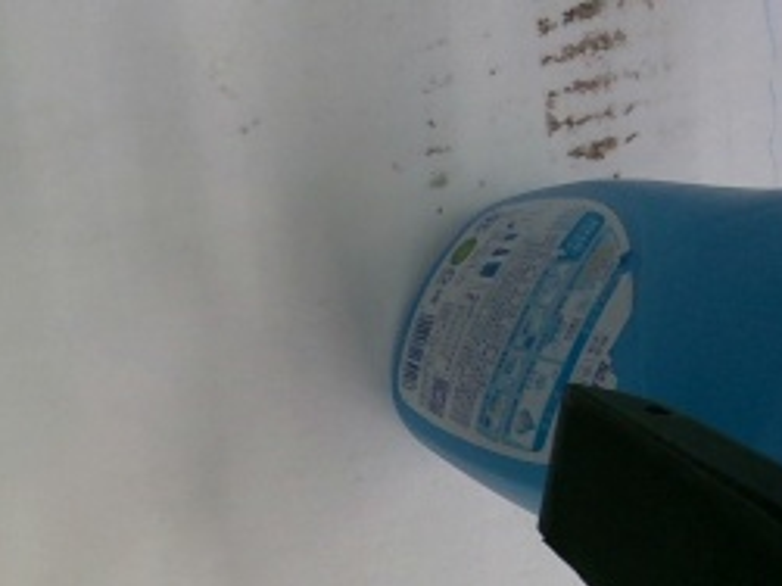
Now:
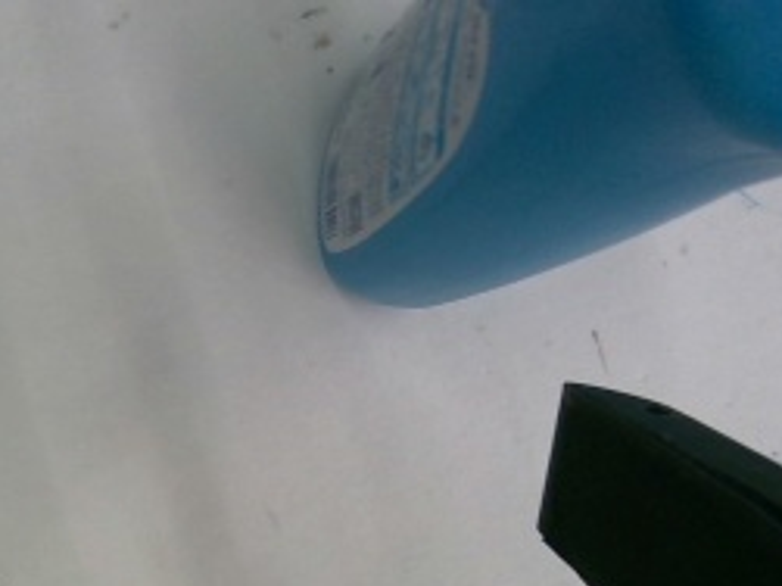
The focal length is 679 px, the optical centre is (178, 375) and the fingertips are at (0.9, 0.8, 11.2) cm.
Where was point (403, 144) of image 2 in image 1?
[503, 394]
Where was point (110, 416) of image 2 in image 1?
[166, 493]
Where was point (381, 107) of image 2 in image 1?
[488, 324]
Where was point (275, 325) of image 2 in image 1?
[336, 440]
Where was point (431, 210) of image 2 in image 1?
[517, 475]
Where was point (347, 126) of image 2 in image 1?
[447, 296]
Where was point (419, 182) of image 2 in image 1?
[511, 448]
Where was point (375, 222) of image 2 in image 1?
[458, 429]
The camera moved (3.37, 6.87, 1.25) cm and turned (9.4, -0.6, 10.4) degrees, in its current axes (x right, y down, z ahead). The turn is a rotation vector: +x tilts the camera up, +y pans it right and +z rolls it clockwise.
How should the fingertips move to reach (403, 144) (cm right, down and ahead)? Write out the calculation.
Match in image 1: (503, 394)
Lens distortion: small
Without the rotation = (503, 394) rotated by (-9.4, 0.6, -10.4) degrees = (524, 446)
Parallax in y = 446 − 144 = 302 px
Pixels from centre = 446 − 375 = 71 px
Depth = (focal length × move down − pixels from centre × move ahead) / parallax = (679 × 6.87 − 71 × 1.25) / 302 = (4664.73 − 88.75) / 302 = 4575.98 / 302 = 15.2 cm
Right of the camera = (x − centre x) × depth / focal length = (403 − 178) × 15.2 / 679 = 5.0 cm
Down from the camera = (y − centre y) × depth / focal length = (144 − 375) × 15.2 / 679 = -5.2 cm
From the fingertips = (right, down, depth) − fingertips = (5.0, -5.2, 15.2) − (0.9, 0.8, 11.2) = (4.1, -6.0, 4.0) cm
Would closing now pinch that exact spot? no
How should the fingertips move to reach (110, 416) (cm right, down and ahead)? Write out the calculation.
Match in image 1: (166, 493)
Lens distortion: small
Without the rotation = (166, 493) rotated by (-9.4, 0.6, -10.4) degrees = (206, 611)
Parallax in y = 611 − 416 = 195 px
Pixels from centre = 611 − 375 = 236 px
Depth = (focal length × move down − pixels from centre × move ahead) / parallax = (679 × 6.87 − 236 × 1.25) / 195 = (4664.73 − 295) / 195 = 4369.73 / 195 = 22.4 cm
Right of the camera = (x − centre x) × depth / focal length = (110 − 178) × 22.4 / 679 = -2.2 cm
Down from the camera = (y − centre y) × depth / focal length = (416 − 375) × 22.4 / 679 = 1.4 cm
From the fingertips = (right, down, depth) − fingertips = (-2.2, 1.4, 22.4) − (0.9, 0.8, 11.2) = (-3.1, 0.6, 11.2) cm
Would closing now pinch that exact spot? no
